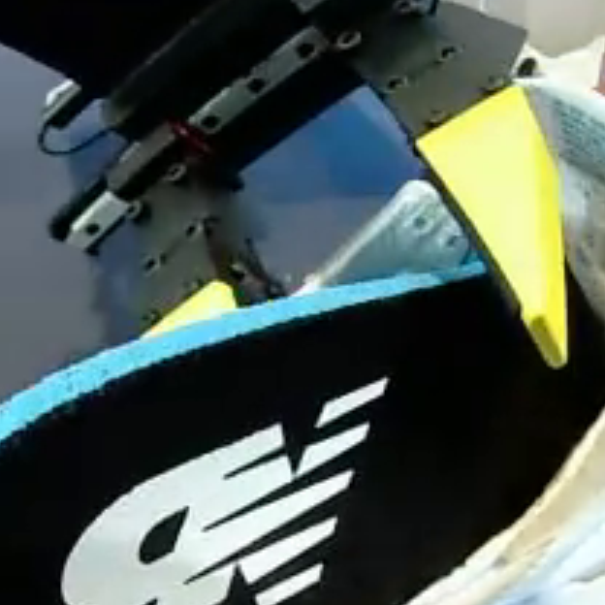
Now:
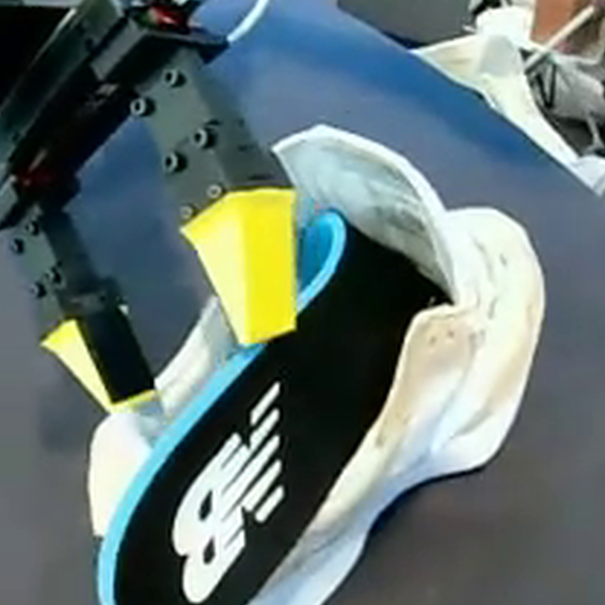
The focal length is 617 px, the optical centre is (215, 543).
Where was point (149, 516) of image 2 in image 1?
moved
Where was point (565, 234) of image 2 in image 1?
out of view
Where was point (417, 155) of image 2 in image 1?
hidden
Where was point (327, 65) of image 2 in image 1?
hidden
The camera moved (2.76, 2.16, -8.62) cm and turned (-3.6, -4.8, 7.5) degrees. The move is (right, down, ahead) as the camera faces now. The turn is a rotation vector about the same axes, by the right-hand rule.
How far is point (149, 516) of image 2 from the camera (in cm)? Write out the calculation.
Same point in image 1: it moved, so can't triangulate
Estimated depth: about 15.0 cm
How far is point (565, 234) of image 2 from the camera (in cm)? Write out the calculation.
Same point in image 1: out of view, so can't triangulate
Estimated depth: about 34.7 cm
